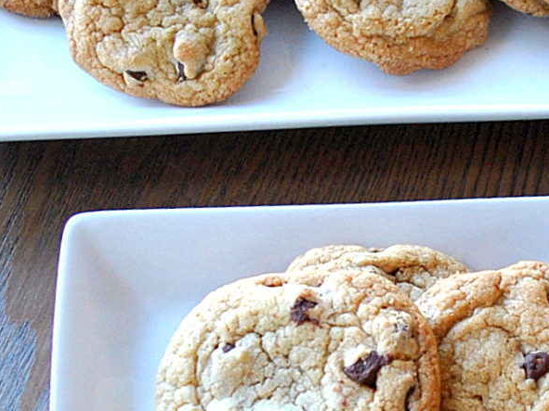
Query: The cookie with cracked surface at x=305, y=364: more than 70 centimeters from the lens or not? Reply YES or NO.
Result: NO.
Query: The surface at x=224, y=158: more than 88 centimeters from the lens or not? Reply YES or NO.
Result: NO.
Query: The surface at x=22, y=199: more than 20 centimeters from the lens or not? Reply YES or NO.
Result: YES.
Query: The surface at x=35, y=368: more than 20 centimeters from the lens or not? Reply YES or NO.
Result: YES.
